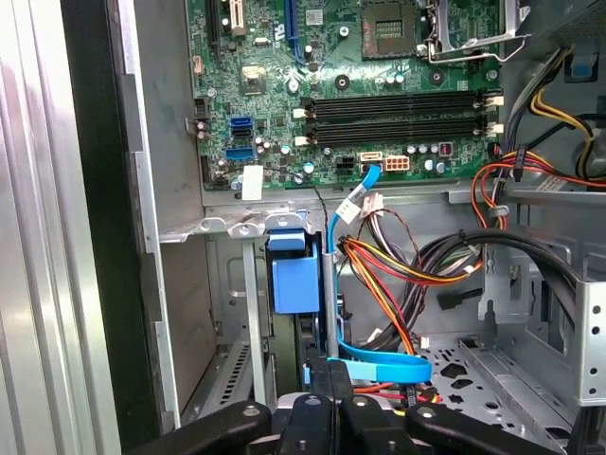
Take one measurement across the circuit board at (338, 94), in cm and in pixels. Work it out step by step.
Physical size ≈ 21.0 cm
Edge pixels: (193, 94), (455, 94)
Size in the image = 455 - 193 = 262 px
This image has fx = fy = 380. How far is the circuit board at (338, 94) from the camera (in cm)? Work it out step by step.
Distance from the camera = focal length × physical size / size in the image = 380 × 21.0 / 262 = 30.5 cm
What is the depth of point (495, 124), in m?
0.287
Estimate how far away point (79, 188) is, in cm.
33.4
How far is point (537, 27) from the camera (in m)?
0.258
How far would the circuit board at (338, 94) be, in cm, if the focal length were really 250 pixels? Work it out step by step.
Distance from the camera = focal length × physical size / size in the image = 250 × 21.0 / 262 = 20.0 cm
